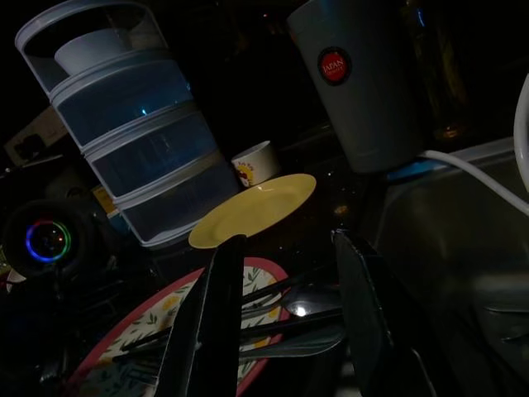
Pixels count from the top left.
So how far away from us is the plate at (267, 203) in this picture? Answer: Estimated at 56.0 centimetres.
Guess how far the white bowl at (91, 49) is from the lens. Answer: I'd estimate 52.7 centimetres.
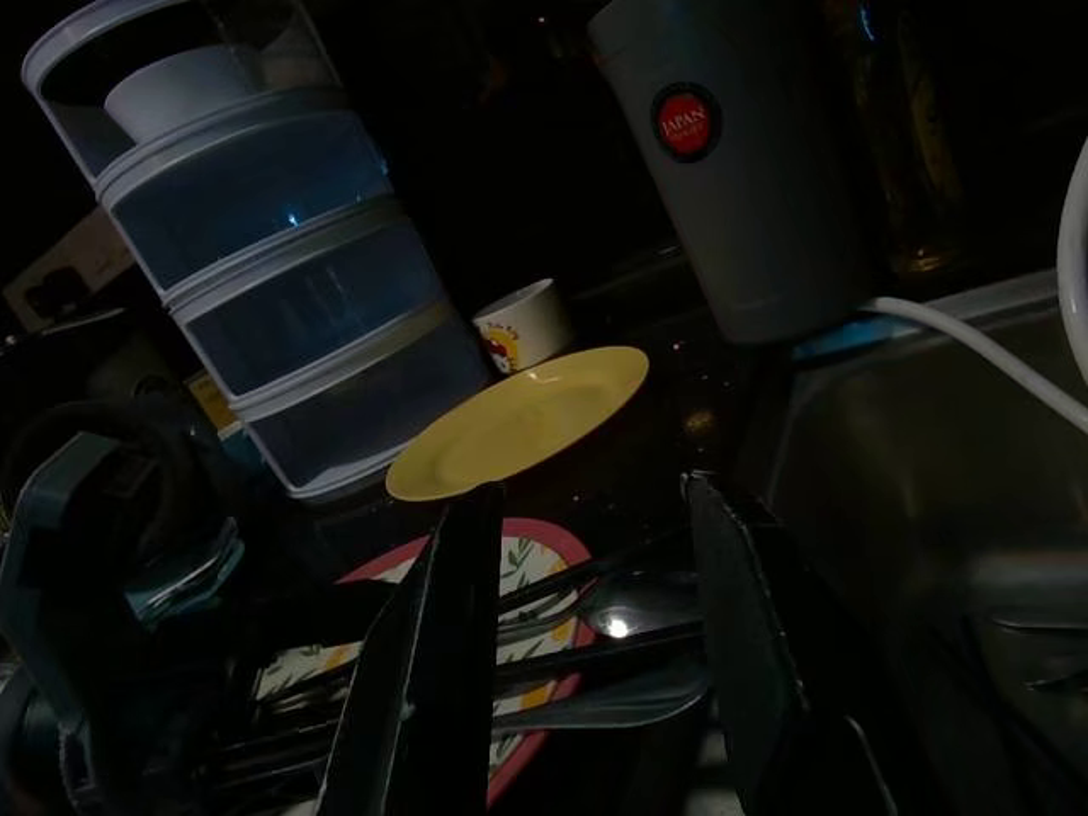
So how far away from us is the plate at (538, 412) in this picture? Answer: Estimated at 55.7 centimetres.
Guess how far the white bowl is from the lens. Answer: I'd estimate 52.2 centimetres.
